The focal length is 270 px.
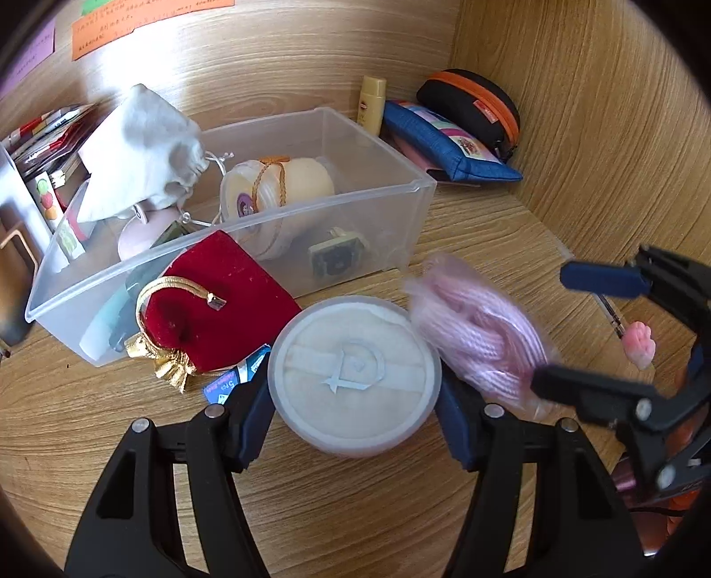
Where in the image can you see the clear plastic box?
(418, 187)

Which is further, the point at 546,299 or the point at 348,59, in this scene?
the point at 348,59

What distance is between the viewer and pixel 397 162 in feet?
0.53

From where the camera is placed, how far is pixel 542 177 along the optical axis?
26.1 centimetres

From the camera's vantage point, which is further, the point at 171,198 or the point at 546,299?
the point at 546,299

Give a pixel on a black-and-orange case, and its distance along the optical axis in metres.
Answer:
(471, 102), 0.244 metres

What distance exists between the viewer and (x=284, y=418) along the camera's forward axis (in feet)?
0.27

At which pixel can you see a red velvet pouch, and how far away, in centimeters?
[222,294], 12.1 centimeters

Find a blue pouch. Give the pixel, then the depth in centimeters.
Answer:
(449, 151), 24.2 centimeters

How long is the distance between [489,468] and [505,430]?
1.5cm

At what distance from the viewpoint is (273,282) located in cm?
13.8

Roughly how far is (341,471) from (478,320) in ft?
0.33

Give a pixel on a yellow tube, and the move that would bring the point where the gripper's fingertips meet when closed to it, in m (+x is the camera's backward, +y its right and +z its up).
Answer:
[371, 105], offset (-0.161, 0.021, 0.268)

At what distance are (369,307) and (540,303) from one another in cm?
18.0

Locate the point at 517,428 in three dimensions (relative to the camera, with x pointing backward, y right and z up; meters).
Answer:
(-0.062, 0.048, -0.041)

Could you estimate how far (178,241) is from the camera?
99 millimetres

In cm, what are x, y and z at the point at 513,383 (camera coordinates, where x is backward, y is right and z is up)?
(-8.3, 5.7, -3.5)

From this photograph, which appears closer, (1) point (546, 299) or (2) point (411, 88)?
(1) point (546, 299)

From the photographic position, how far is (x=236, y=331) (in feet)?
0.43

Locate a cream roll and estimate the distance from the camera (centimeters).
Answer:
[290,187], 16.0 centimeters

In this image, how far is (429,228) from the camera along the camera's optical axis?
24.4cm

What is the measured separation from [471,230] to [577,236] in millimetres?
151

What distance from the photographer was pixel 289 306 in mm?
151
